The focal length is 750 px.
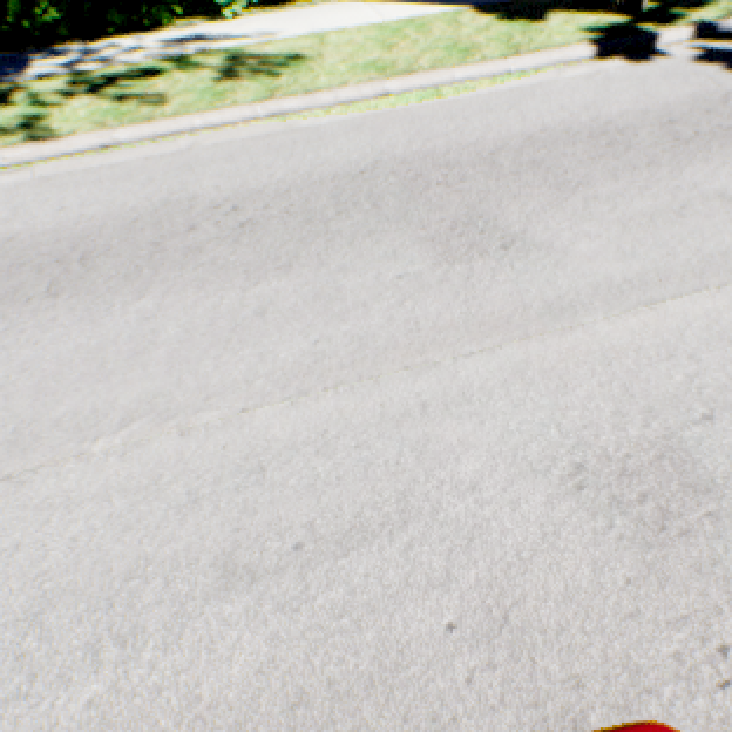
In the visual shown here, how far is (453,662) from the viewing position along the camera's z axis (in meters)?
3.01

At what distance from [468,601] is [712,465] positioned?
1.49m

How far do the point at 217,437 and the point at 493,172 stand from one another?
3557mm

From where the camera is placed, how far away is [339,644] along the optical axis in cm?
317

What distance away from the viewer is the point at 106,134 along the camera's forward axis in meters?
7.83

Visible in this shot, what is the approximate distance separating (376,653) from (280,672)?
16.1 inches

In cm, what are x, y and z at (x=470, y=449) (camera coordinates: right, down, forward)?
(58, 46, 398)

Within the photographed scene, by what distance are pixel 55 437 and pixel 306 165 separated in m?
3.57

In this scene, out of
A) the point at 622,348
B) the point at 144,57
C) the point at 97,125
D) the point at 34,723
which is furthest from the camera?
the point at 144,57

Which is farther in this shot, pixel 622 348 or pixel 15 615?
pixel 622 348

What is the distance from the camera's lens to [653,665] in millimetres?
2848

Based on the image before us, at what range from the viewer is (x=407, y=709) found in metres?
2.89

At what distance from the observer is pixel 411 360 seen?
15.3ft

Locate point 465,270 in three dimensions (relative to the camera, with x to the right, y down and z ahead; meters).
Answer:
(0.73, -0.65, 5.37)

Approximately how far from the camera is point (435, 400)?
434 cm

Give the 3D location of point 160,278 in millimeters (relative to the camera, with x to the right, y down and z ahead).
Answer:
(-1438, -594, 5815)

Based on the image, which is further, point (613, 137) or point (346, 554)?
point (613, 137)

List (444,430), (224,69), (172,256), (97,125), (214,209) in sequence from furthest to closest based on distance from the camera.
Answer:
1. (224,69)
2. (97,125)
3. (214,209)
4. (172,256)
5. (444,430)

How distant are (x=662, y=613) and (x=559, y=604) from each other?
449 millimetres

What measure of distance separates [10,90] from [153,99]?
5.88 ft

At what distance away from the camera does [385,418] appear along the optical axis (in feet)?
14.0

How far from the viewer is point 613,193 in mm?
5987
